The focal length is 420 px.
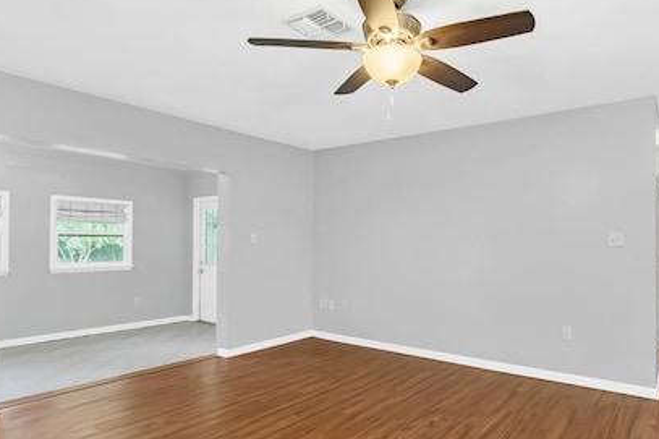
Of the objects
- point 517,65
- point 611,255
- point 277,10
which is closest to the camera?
point 277,10

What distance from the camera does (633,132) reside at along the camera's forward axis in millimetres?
3335

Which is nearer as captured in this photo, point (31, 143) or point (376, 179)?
point (31, 143)

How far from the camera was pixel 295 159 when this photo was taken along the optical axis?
231 inches

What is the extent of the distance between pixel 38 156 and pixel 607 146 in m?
6.86

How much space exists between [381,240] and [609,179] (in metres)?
2.68

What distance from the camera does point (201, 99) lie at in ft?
13.4

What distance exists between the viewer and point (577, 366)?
11.6 feet

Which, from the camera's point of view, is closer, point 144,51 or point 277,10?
point 277,10

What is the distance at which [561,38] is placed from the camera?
244 centimetres

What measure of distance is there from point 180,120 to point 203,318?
3819 millimetres

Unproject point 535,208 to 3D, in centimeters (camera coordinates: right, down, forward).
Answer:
(210, -12, 394)

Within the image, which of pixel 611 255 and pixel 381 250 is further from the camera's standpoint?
pixel 381 250

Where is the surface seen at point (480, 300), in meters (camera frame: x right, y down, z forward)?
(1.66, 0.89, 4.29)

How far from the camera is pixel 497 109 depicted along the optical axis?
152 inches

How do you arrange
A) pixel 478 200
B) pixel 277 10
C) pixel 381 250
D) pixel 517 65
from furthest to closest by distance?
pixel 381 250
pixel 478 200
pixel 517 65
pixel 277 10

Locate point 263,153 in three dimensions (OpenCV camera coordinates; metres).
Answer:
(-0.77, -0.82, 5.47)

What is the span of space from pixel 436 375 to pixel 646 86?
319cm

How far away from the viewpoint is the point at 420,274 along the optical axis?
16.0ft

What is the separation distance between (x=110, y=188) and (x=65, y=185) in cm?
55

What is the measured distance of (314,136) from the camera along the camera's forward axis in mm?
5281

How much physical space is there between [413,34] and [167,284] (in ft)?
20.9

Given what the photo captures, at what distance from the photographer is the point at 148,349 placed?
18.2 feet
